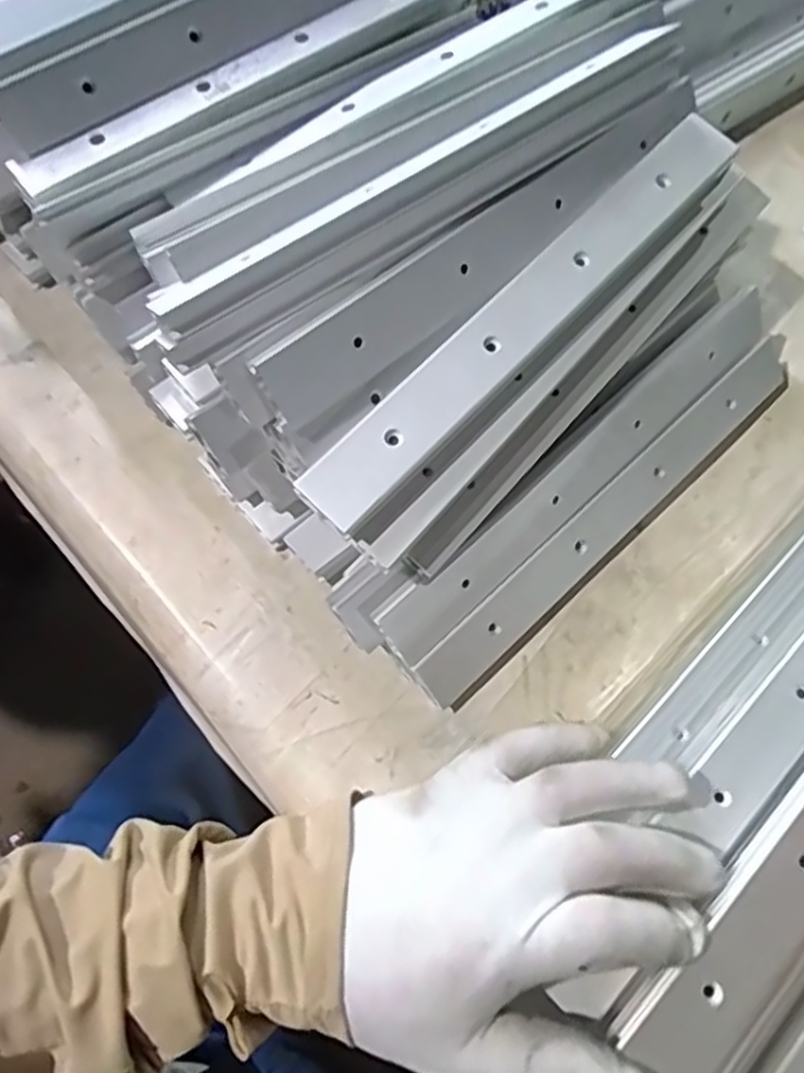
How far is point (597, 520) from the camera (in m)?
0.37
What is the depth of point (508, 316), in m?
0.31
